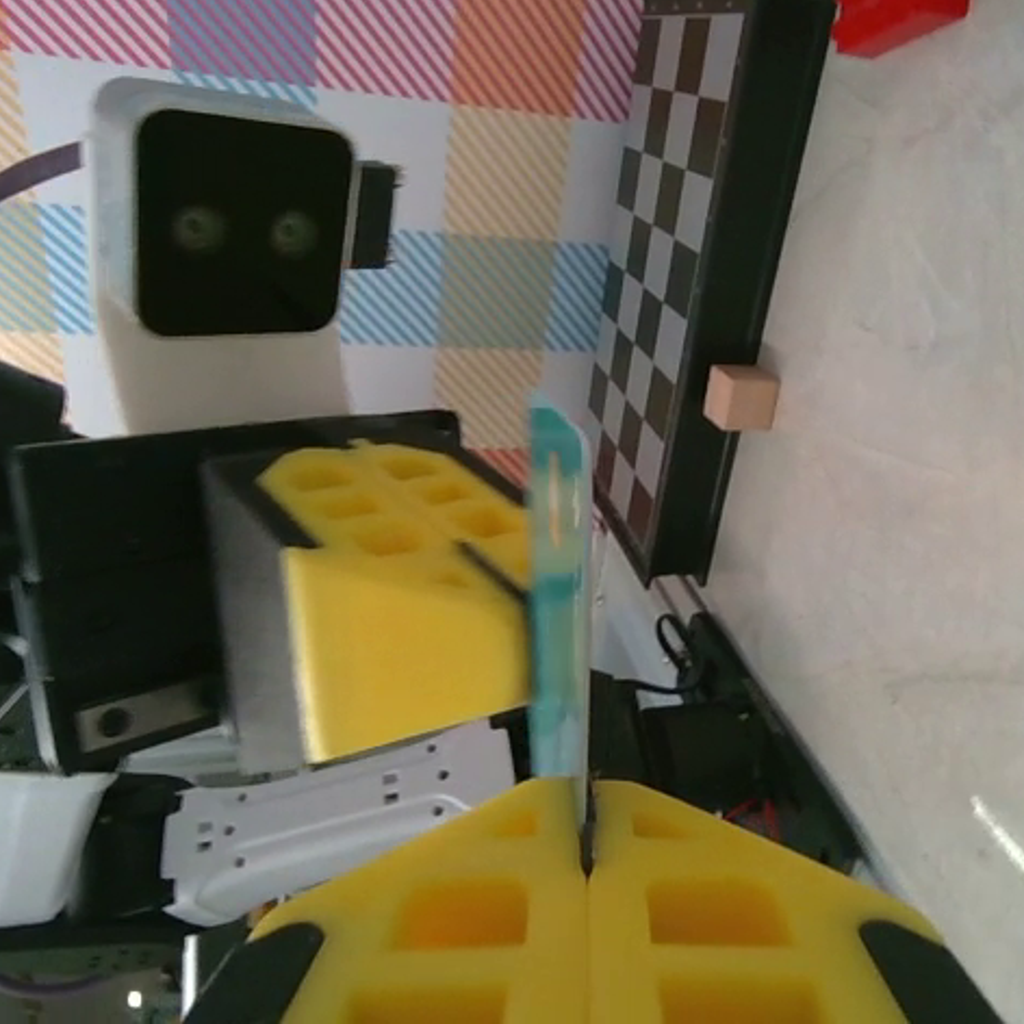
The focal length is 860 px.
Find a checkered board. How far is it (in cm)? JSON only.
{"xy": [704, 267], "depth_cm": 47.9}
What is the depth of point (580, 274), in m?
0.664
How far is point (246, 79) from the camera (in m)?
0.542
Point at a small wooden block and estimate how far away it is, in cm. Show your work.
Pixel: (740, 398)
Opposite edges: (704, 399), (777, 399)
Apparent size = 777 - 704 = 73 px
Real size ≈ 4.2 cm
Distance from the camera = focal length * real size / apparent size = 860 * 4.2 / 73 = 49.5 cm
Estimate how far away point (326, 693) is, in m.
0.127
